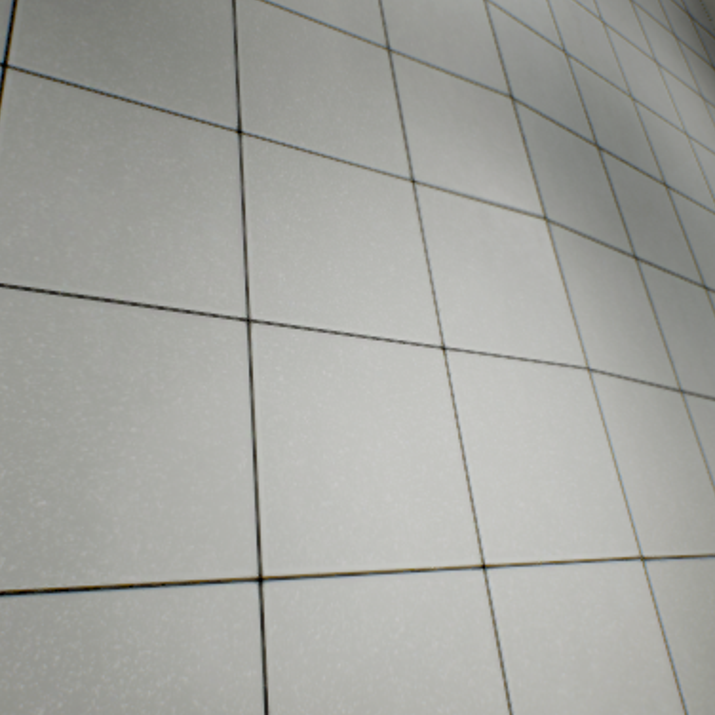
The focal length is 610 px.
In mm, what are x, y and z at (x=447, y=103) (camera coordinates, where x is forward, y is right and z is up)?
(1918, 273, 792)

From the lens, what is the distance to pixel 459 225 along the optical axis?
1.71m

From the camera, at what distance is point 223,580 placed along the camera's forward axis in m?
1.01

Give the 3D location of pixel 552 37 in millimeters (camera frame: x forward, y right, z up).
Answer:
(2598, 799, 1335)

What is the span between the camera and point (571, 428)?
5.30ft

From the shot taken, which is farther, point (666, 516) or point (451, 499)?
point (666, 516)

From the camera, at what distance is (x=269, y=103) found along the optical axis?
4.96ft

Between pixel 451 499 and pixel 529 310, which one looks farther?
pixel 529 310

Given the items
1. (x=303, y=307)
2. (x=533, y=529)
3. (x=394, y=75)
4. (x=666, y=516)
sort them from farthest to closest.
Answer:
(x=394, y=75) → (x=666, y=516) → (x=533, y=529) → (x=303, y=307)

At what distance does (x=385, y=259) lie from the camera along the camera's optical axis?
1509mm

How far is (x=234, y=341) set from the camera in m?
1.20

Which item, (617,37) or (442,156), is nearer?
(442,156)

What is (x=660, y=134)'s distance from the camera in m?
2.97

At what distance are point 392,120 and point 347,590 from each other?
127 centimetres

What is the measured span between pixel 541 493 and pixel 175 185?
108cm

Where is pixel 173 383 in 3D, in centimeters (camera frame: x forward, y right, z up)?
(110, -34, -5)

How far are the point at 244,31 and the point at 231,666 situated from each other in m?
1.49

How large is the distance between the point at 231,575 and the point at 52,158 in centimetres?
86

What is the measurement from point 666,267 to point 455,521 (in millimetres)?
1580

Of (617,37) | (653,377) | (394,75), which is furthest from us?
(617,37)

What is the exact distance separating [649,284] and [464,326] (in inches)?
39.8

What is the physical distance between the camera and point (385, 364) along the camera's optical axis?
1380mm

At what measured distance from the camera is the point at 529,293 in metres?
1.75
